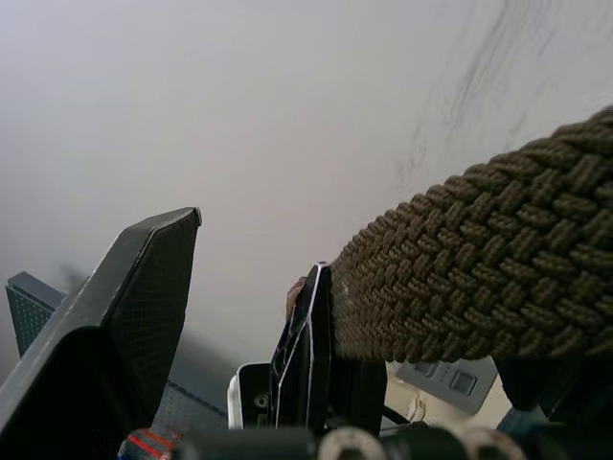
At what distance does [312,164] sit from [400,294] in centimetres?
65.6

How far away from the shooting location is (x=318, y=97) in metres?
0.65

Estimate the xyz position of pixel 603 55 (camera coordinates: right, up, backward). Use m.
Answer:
(0.394, 0.221, -0.487)

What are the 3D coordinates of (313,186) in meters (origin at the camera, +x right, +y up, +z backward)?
(0.020, 0.075, -0.732)

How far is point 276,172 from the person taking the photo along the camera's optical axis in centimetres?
74.6

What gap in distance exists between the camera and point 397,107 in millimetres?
612

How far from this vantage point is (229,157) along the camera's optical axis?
765mm

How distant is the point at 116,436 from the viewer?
0.06 metres

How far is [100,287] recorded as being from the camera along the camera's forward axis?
0.204ft

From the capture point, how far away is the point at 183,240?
8.7 centimetres

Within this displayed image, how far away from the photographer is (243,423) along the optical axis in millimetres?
163

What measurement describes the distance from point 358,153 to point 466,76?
0.21 m

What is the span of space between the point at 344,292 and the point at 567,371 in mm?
45

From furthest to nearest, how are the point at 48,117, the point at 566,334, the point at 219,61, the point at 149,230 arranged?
the point at 48,117 > the point at 219,61 > the point at 149,230 > the point at 566,334

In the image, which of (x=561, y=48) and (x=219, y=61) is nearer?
(x=561, y=48)

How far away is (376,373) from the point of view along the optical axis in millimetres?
105

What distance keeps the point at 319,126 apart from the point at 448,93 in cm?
21.9

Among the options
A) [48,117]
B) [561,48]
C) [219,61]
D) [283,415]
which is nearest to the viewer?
[283,415]

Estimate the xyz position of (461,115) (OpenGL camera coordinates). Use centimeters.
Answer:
(24.6, 17.0, -58.3)

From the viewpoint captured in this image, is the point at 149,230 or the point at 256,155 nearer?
the point at 149,230

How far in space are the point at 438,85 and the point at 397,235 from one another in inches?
22.95

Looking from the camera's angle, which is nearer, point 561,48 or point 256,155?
point 561,48

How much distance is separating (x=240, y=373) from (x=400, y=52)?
1.800 feet
